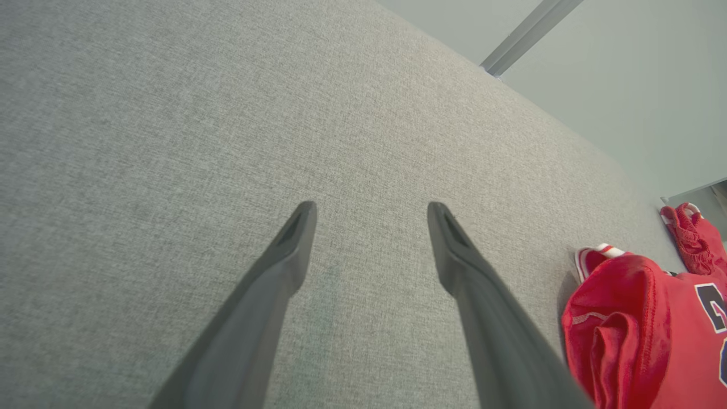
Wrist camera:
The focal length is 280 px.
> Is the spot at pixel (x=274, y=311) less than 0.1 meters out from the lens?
Yes.
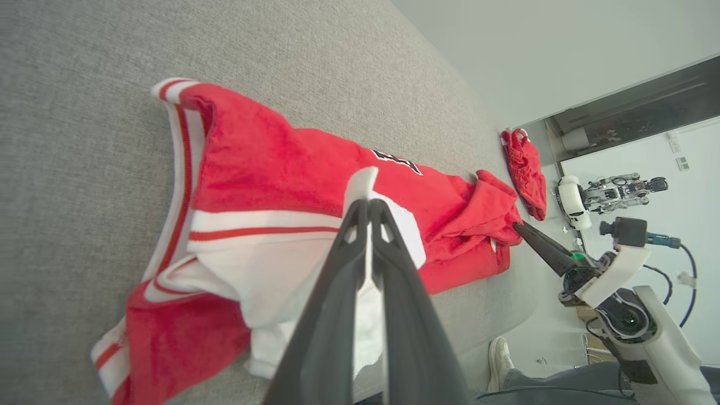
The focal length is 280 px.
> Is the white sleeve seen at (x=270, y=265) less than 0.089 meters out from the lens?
No.
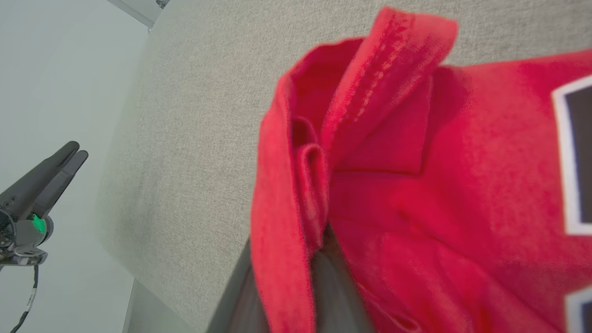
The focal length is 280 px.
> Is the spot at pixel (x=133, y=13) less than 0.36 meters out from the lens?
No.
